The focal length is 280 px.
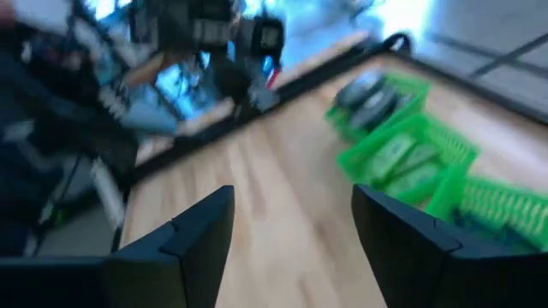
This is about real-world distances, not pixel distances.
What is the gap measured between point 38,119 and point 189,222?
658mm

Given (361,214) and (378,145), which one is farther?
(378,145)

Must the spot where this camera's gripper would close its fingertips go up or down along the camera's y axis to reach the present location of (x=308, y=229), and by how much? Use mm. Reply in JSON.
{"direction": "down", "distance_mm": 99}

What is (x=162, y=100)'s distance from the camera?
5.649ft

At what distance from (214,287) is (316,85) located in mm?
660

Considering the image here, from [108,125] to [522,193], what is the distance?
28.59 inches

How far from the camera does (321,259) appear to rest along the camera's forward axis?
37.9cm

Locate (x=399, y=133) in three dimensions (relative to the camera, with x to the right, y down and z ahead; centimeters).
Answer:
(19.3, -2.8, 42.0)

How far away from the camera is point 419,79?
0.559 m

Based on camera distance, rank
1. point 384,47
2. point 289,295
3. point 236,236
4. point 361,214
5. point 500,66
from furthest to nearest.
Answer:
point 500,66 > point 384,47 > point 236,236 > point 289,295 > point 361,214

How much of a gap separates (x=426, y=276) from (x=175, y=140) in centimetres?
67.9

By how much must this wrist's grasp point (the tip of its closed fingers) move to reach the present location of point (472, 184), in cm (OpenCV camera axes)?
(22.0, 1.9, 20.9)

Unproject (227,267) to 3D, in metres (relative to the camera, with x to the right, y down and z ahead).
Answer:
(-0.070, 0.179, 0.430)

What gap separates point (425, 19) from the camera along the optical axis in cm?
245.4

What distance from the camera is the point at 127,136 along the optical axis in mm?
672

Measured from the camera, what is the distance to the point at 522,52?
168.2cm

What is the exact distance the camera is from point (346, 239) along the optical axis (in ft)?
1.264

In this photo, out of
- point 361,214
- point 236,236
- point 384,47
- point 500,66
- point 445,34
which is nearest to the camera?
point 361,214

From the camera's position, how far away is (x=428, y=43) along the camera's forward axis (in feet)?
7.080

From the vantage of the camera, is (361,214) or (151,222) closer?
(361,214)

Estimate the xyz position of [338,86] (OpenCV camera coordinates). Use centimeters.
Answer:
(15.8, -15.5, 66.2)

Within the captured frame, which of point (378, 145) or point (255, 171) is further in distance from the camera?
point (255, 171)

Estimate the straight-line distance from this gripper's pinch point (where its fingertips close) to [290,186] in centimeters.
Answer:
39.2

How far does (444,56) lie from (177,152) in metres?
2.046

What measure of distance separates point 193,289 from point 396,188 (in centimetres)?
36.5

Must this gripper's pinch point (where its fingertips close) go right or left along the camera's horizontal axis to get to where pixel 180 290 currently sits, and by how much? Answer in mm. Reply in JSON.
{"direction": "left", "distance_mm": 30}

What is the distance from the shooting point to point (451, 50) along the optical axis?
78.35 inches
